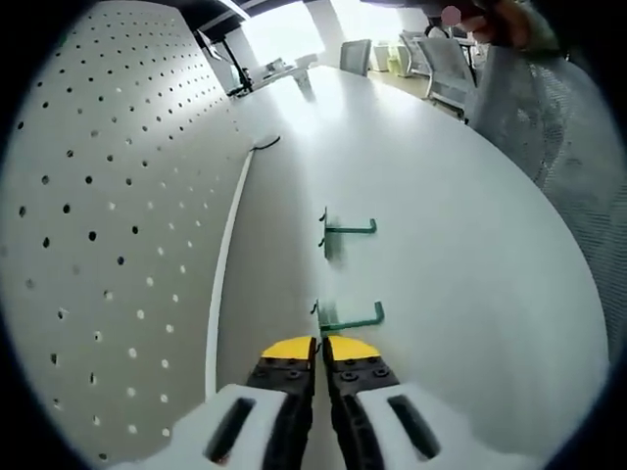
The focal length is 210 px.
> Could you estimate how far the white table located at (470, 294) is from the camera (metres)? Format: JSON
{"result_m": 0.106}
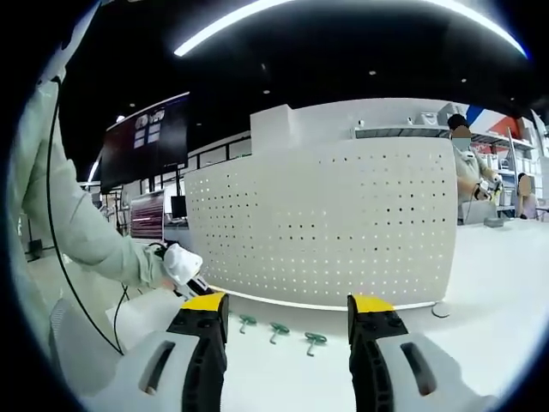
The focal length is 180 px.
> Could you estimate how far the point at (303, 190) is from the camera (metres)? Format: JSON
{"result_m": 0.367}
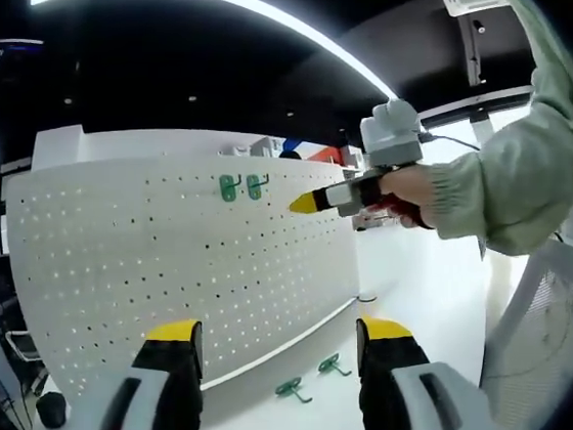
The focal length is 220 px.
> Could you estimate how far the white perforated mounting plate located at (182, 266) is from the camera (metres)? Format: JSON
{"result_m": 0.270}
